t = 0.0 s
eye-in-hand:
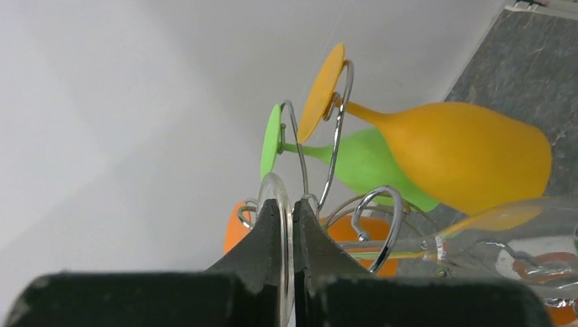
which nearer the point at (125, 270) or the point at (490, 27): The point at (490, 27).
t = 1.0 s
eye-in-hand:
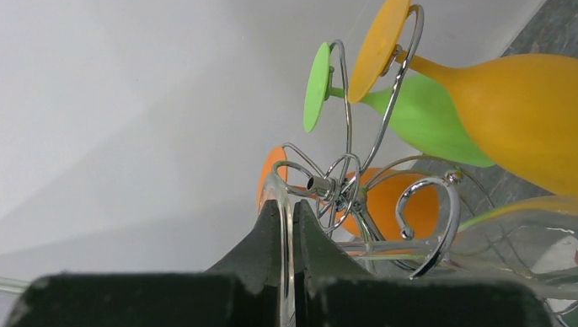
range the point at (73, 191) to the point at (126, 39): 0.382 meters.
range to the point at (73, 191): 0.777 meters.
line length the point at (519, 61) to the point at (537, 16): 0.417 meters.
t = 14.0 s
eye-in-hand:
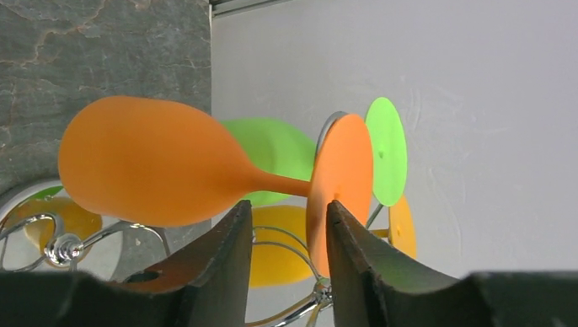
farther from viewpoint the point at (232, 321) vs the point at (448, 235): The point at (448, 235).
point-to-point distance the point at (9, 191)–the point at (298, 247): 0.276 meters.
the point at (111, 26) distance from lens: 0.447 meters.
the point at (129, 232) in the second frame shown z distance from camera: 0.859 meters.
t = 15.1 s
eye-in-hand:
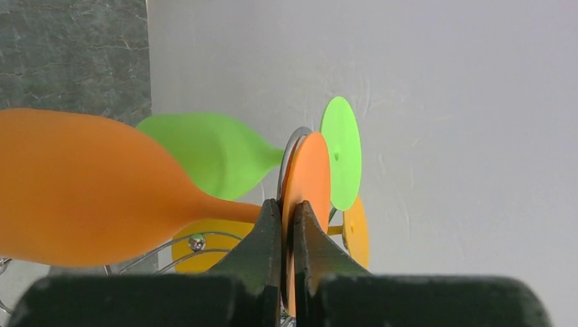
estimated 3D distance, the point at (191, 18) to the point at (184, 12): 0.018 meters.
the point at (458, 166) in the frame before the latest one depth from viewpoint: 0.481 meters.
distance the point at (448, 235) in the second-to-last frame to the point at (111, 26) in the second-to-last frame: 0.507 meters.
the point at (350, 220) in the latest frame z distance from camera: 0.293 meters.
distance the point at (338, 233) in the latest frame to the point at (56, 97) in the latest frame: 0.353 meters.
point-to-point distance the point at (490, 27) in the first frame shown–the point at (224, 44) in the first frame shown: 0.433 meters.
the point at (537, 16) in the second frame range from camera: 0.538 meters.
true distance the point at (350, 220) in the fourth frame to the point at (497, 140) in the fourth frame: 0.275 meters.
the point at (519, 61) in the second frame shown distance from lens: 0.226 meters.
